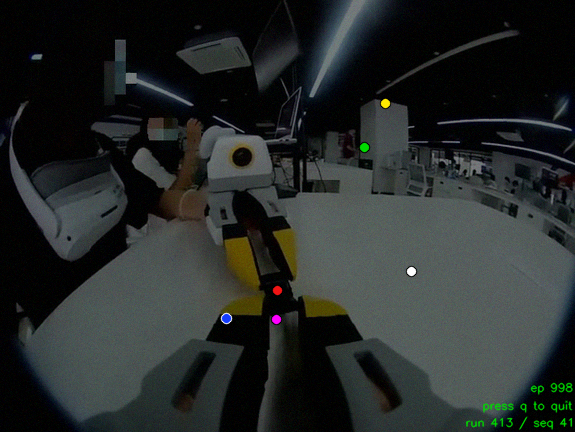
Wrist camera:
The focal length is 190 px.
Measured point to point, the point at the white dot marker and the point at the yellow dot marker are 5.485 metres apart.
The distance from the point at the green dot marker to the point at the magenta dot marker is 5.581 metres.
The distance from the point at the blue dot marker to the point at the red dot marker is 0.058 metres.
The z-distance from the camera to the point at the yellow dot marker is 3.959 metres.
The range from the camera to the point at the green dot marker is 4.842 metres.
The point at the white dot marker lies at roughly 0.170 metres from the camera.
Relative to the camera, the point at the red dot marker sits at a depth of 0.132 metres.
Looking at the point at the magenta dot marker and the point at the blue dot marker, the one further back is the point at the magenta dot marker.
